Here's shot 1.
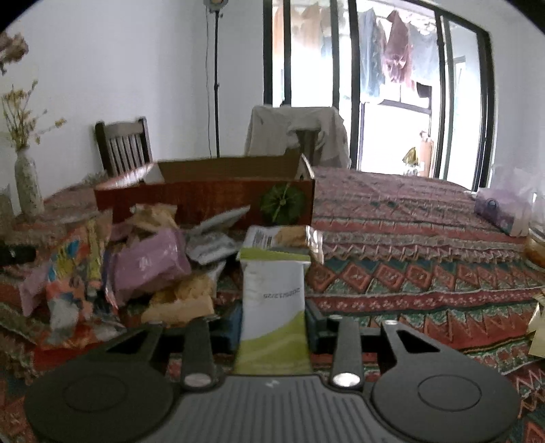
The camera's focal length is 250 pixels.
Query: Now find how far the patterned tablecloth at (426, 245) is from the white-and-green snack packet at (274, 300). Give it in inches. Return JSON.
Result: {"answer_in": 10.6}
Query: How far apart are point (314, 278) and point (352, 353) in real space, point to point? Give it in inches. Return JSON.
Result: {"answer_in": 6.7}
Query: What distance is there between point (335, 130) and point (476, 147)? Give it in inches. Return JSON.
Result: {"answer_in": 79.7}
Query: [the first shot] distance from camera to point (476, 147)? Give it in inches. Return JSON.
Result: {"answer_in": 73.4}
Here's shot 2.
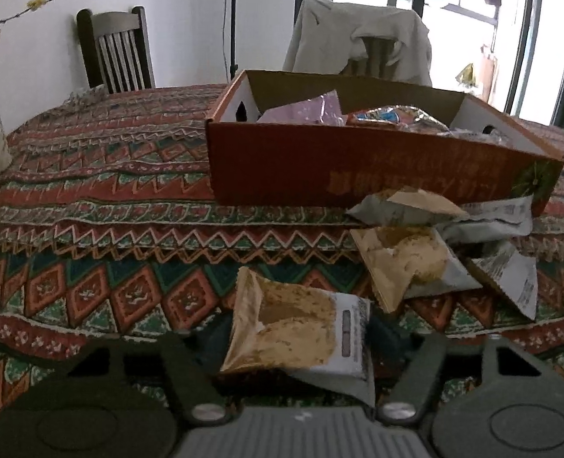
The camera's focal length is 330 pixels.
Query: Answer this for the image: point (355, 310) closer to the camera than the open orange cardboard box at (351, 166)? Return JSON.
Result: {"answer": true}
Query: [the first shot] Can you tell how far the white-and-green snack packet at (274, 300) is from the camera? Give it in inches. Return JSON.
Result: {"answer_in": 4.7}
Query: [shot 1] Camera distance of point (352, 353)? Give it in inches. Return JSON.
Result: {"answer_in": 2.7}
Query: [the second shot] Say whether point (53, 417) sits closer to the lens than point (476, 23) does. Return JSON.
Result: {"answer": true}
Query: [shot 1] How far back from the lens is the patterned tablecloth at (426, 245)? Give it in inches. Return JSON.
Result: {"answer_in": 11.6}
